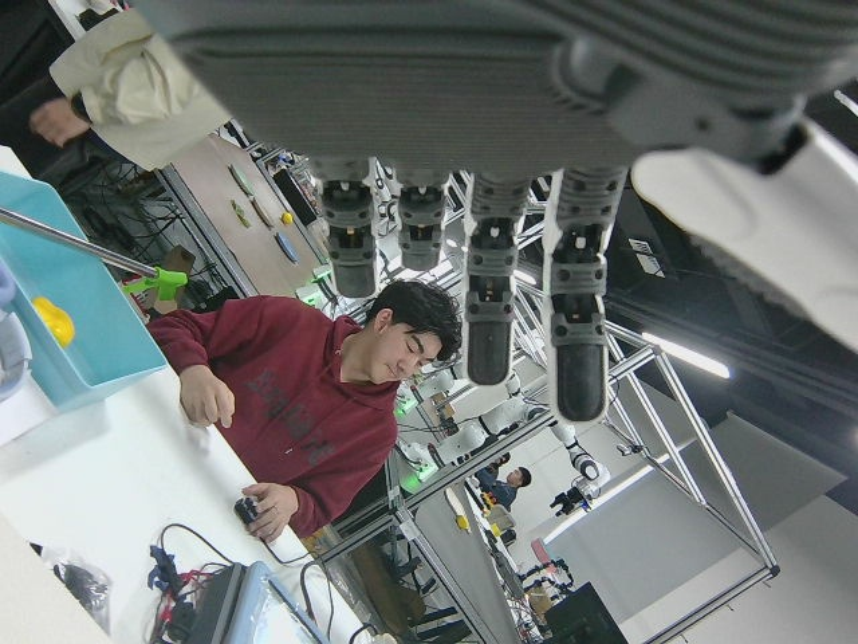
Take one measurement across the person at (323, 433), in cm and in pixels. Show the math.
True size ≈ 54.0 cm
Endpoints: (299, 301), (338, 516)
Apparent size = √((338 - 299)² + (516 - 301)²) = 219 px
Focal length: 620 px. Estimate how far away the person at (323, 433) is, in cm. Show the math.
Distance = focal length · true size / apparent size = 620 · 54.0 / 219 = 152.9 cm
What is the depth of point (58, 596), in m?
0.523
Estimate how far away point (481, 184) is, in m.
0.181
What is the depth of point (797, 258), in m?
0.095
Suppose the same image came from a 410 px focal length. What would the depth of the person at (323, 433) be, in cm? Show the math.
Distance = focal length · true size / apparent size = 410 · 54.0 / 219 = 101.1 cm
